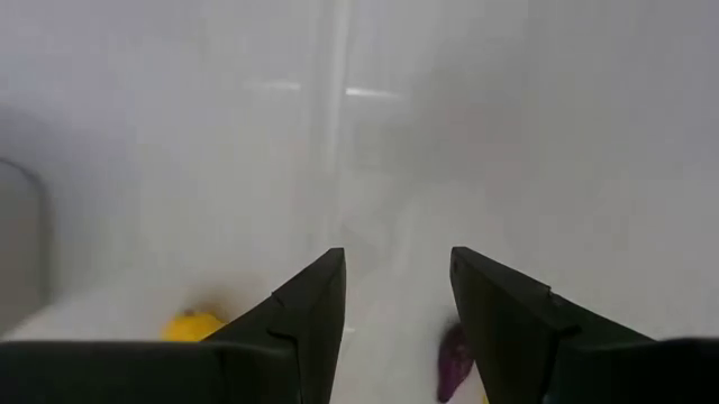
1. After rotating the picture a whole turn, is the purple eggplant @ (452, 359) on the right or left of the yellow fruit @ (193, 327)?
Right
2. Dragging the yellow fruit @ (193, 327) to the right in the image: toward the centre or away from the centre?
Toward the centre
